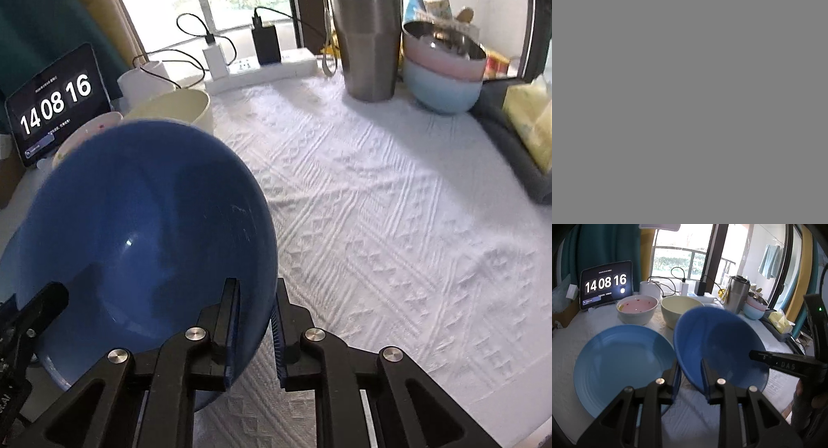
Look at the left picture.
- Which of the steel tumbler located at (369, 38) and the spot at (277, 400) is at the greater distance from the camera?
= steel tumbler located at (369, 38)
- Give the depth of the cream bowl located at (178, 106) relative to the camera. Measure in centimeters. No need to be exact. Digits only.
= 26
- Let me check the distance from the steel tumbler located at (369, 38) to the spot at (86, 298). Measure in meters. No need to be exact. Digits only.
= 0.37
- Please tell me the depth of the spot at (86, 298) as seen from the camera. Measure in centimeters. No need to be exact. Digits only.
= 14
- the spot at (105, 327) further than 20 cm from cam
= nope
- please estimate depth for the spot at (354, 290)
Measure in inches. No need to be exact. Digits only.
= 7
